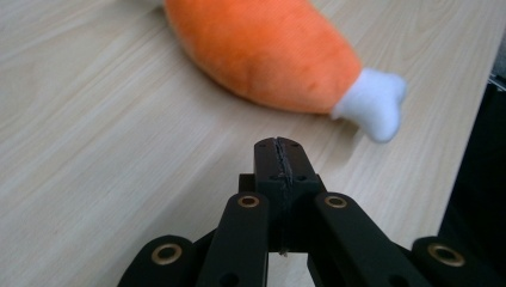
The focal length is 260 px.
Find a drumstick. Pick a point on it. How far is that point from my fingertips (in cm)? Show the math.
Where the fingertips would meet: pixel (275, 160), depth ≈ 11.4 cm
Drumstick: pixel (263, 54), depth ≈ 13.6 cm
Forward = object depth − fingertip depth = 13.6 − 11.4 = 2.2 cm
Right of the fingertips ≈ -0.4 cm
Down from the fingertips ≈ -5.4 cm
Distance = √(forward² + right² + down²) = √(2.2² + (-0.4)² + (-5.4)²) = 5.8 cm
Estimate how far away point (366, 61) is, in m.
0.20
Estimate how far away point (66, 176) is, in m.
0.14
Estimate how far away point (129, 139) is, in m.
0.15
